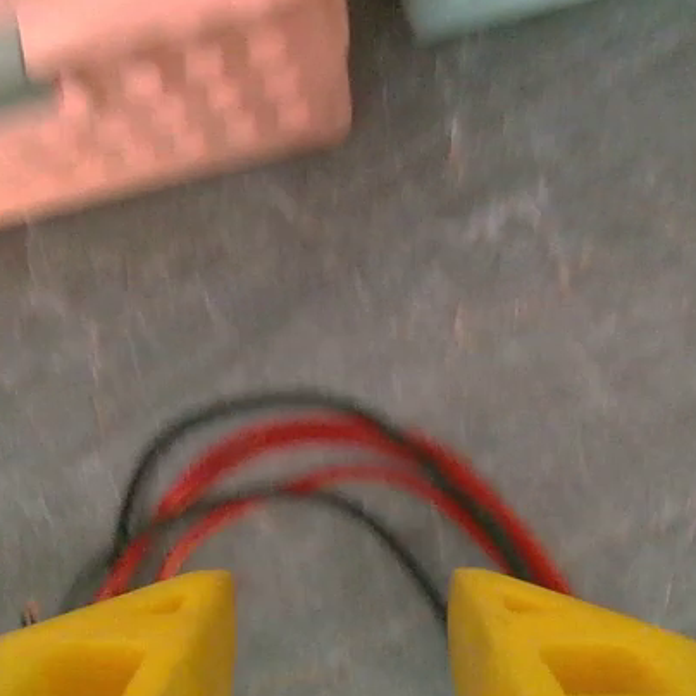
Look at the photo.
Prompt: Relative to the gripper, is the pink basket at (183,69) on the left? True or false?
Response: true

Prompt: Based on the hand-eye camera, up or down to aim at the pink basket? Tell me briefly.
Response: Up in the wrist-cam view.

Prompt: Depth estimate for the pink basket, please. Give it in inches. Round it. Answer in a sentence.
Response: I'd say 6 inches.

